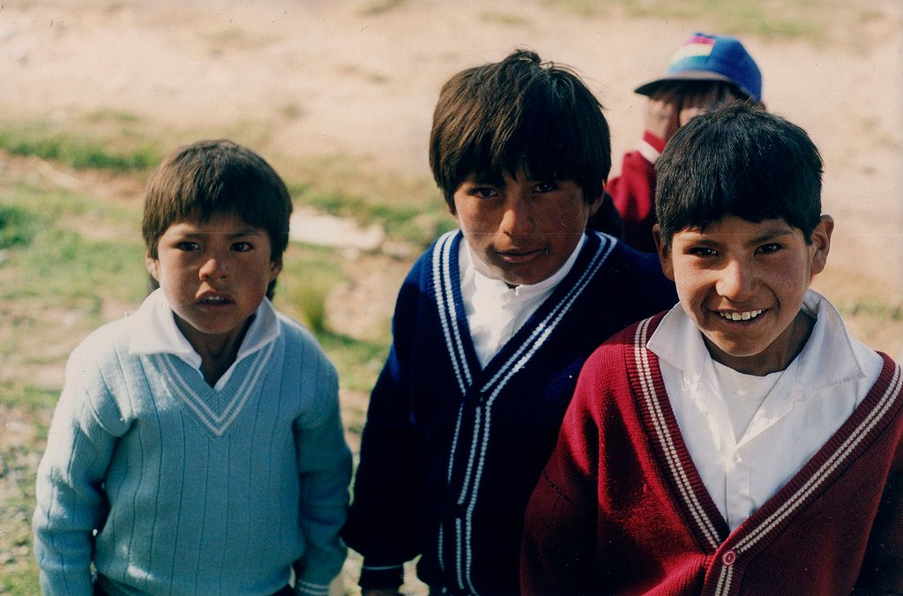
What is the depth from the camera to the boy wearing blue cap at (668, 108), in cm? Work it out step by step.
Edge pixels: (749, 53), (620, 233)
True span parallel to the image plane ≈ 23.2 cm
Span in pixels = √((749 - 620)² + (233 - 53)²) = 221 px
Focal length ≈ 3510 px
Distance from the camera = focal length · true span / span in pixels = 3510 · 23.2 / 221 = 368.5 cm
